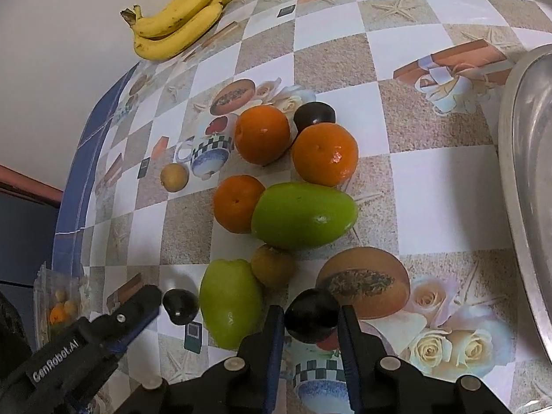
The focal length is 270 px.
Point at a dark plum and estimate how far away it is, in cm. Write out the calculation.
Location: (312, 315)
Endpoints: (292, 337), (333, 296)
Apparent span = √((333 - 292)² + (337 - 296)²) = 58 px
Physical span ≈ 2.7 cm
Depth = focal length · physical span / apparent span = 270 · 2.7 / 58 = 12.6 cm
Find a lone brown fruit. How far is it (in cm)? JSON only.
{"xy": [173, 177], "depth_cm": 20.2}
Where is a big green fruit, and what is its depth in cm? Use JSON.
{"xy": [304, 215], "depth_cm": 13.1}
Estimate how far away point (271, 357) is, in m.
0.082
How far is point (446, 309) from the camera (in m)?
0.123
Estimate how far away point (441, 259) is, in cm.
12.9
